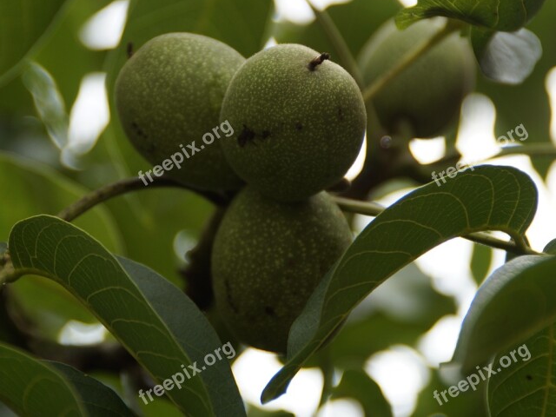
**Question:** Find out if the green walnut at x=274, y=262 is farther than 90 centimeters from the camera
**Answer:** No

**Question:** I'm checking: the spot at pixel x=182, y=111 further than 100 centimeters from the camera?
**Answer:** No

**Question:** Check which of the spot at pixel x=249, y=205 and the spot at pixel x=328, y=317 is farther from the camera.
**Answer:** spot at pixel x=249, y=205

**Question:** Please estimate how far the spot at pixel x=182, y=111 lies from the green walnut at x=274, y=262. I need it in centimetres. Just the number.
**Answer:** 5.9

